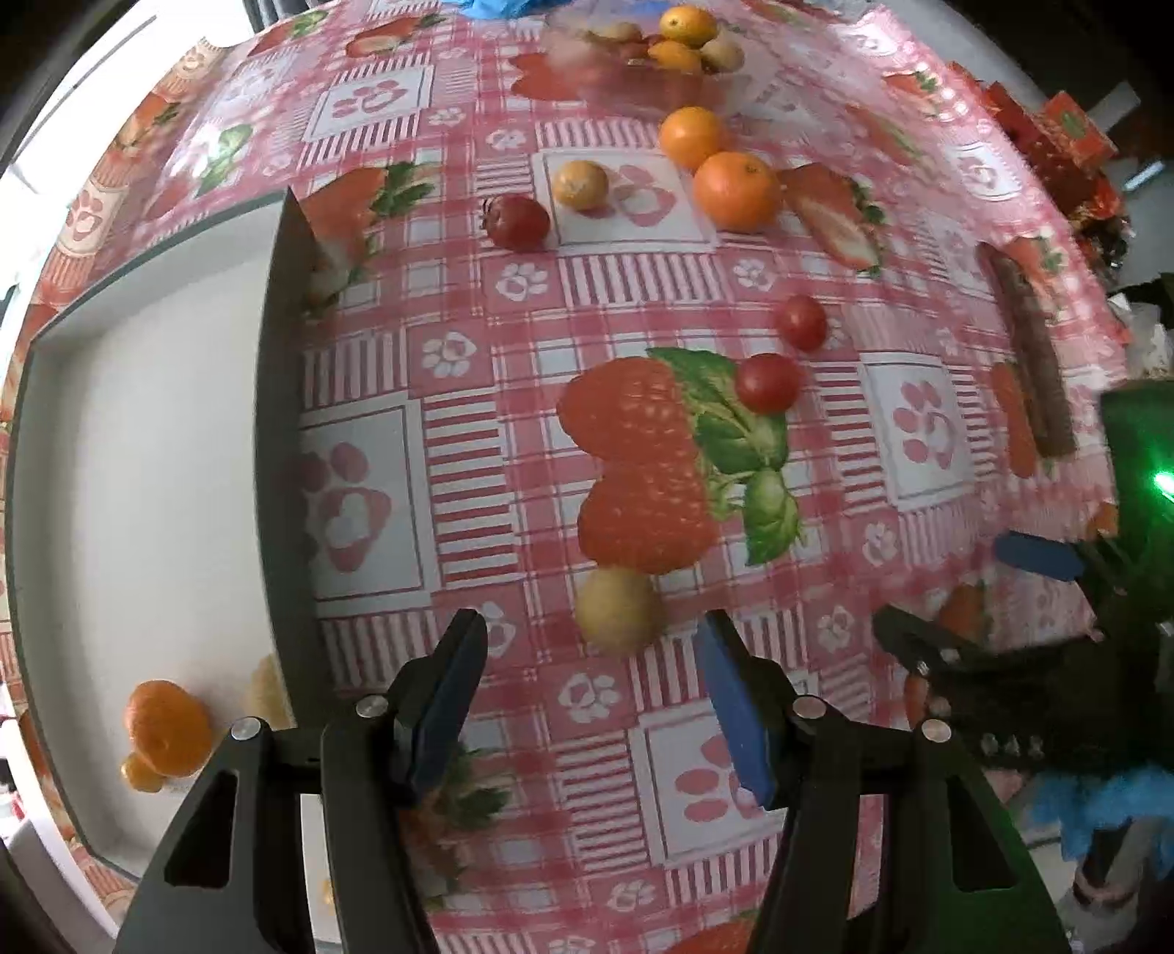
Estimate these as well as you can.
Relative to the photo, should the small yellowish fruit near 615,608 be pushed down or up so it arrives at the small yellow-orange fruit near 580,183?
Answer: up
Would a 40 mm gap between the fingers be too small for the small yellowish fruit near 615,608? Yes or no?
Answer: no
